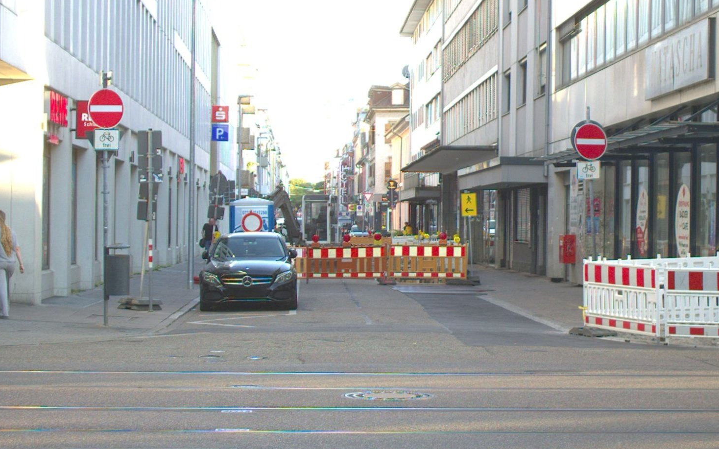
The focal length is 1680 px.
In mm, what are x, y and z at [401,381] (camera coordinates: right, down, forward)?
(434, 1600, 17181)

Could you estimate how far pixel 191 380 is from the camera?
55.9 feet

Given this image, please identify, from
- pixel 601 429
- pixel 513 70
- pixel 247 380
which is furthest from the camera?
pixel 513 70

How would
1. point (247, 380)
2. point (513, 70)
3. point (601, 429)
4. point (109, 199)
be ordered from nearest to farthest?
point (601, 429), point (247, 380), point (109, 199), point (513, 70)

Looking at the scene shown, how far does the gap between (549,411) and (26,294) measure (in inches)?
530

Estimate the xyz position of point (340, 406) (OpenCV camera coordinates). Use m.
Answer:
(-0.16, 1.57, 14.52)

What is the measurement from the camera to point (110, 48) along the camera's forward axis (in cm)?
3675

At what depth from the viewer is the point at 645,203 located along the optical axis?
1419 inches

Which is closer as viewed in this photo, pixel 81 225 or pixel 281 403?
pixel 281 403

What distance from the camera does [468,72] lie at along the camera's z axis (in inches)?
3041

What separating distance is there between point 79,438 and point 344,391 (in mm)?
4184

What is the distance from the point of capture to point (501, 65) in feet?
209

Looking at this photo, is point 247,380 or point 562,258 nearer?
point 247,380

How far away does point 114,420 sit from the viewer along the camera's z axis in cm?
1346

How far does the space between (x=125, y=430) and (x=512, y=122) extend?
47.8 m

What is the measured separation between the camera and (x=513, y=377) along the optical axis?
17615mm

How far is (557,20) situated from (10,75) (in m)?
24.2

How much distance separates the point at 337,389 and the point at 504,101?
155ft

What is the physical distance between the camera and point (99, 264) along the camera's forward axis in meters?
36.6

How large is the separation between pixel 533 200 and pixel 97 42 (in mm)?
21989

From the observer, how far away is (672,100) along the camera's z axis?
31.3 metres

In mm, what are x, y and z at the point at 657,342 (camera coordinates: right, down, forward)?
(4313, 1698, 24190)

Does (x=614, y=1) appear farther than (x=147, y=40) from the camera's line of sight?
No
